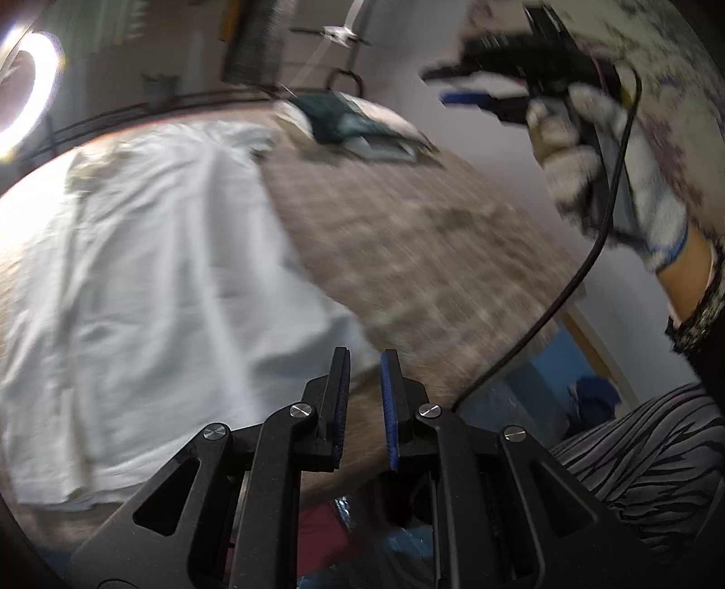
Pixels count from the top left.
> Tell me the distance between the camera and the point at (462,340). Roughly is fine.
8 inches
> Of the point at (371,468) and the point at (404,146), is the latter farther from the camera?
yes
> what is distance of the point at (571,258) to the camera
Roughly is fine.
16 inches
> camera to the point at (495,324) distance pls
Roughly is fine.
9 inches
